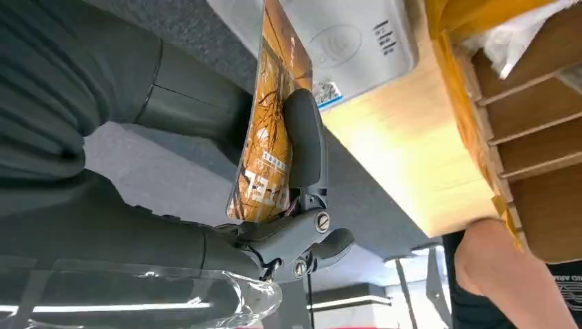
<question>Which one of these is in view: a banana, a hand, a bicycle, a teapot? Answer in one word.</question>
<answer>Hand</answer>
<question>What's the spatial distance between the spot at pixel (351,45) and the spot at pixel (549,42)?</question>
<answer>Straight line: 9.3 cm.</answer>
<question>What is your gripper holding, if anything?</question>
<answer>A clear package with orange-brown contents</answer>
<question>Is the spot at pixel (518,159) nearer to the camera than the spot at pixel (145,179), or the other way round?</question>
<answer>The spot at pixel (518,159) is closer to the camera.</answer>
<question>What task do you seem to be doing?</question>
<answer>Handling or sorting packaged items</answer>
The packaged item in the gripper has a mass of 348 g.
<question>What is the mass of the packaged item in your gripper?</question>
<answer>348 g</answer>
